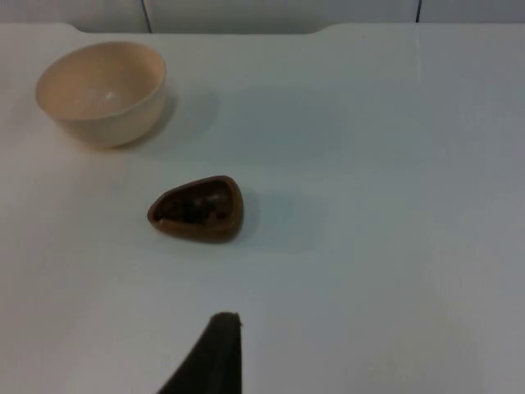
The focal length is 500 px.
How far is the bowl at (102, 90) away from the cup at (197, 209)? 237 mm
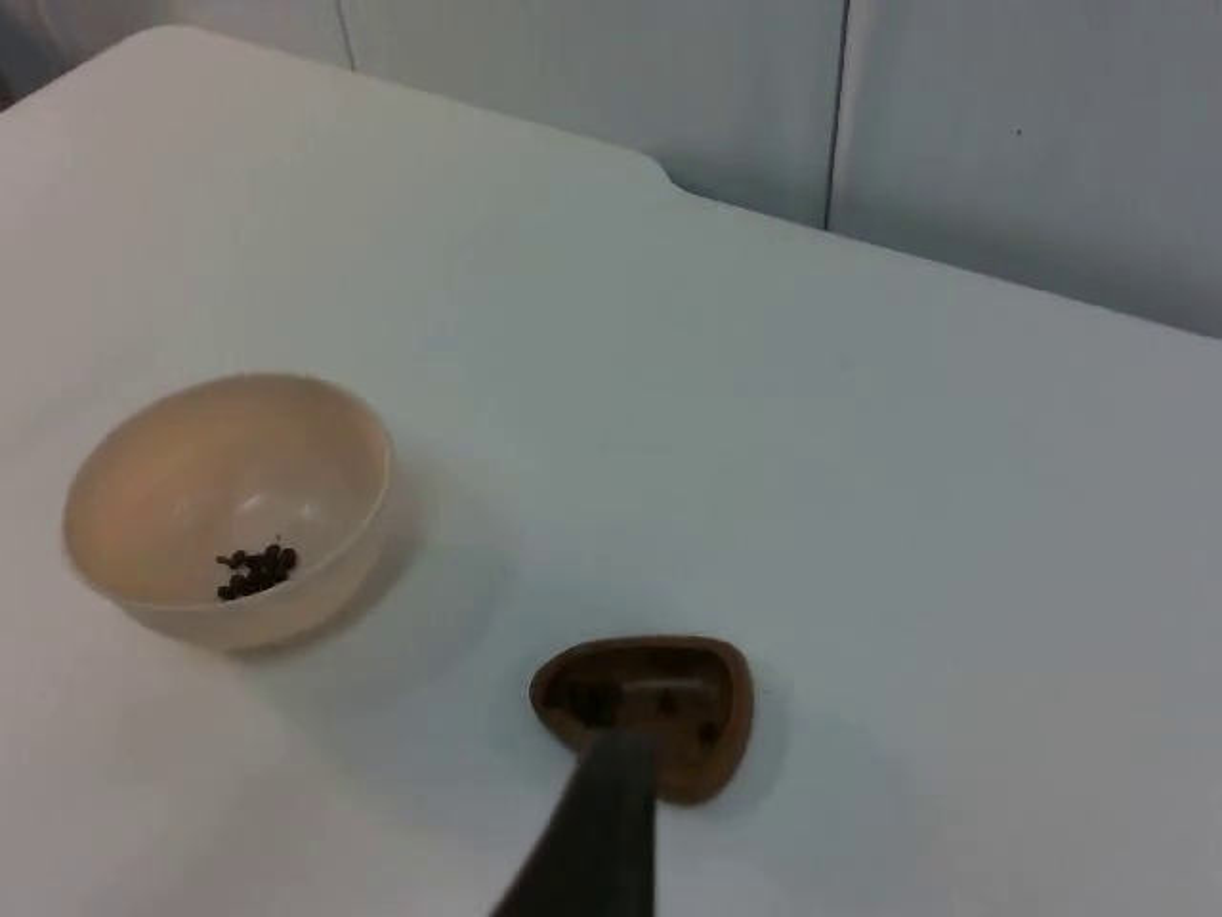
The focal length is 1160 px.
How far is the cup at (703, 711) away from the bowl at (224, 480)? 268 mm
